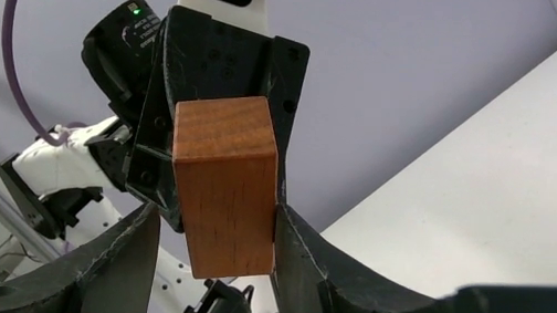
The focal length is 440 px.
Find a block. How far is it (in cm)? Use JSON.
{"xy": [224, 184], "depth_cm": 13.1}
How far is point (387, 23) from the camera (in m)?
0.79
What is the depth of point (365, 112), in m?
0.82
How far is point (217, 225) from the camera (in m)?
0.14
